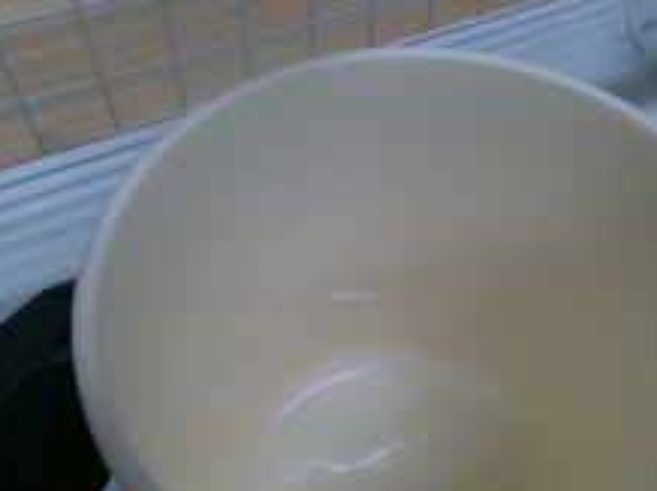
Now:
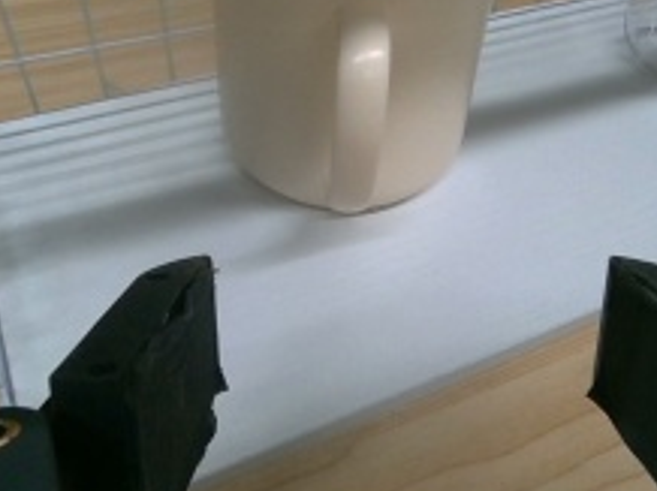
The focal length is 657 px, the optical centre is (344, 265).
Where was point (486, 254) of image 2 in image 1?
hidden
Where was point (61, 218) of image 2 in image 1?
out of view
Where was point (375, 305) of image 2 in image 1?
hidden
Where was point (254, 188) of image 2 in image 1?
hidden
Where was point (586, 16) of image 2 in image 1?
[583, 11]
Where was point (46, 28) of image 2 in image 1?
out of view
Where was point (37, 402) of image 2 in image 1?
out of view
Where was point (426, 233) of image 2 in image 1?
hidden
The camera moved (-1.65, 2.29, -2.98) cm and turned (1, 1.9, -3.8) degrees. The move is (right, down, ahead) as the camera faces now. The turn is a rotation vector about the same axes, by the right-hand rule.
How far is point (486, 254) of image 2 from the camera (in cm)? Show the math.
In image 1: hidden, so can't triangulate
Depth by eye ≈ 21.1 cm
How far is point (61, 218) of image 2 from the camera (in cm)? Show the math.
In image 1: out of view, so can't triangulate
Depth by eye ≈ 20.7 cm
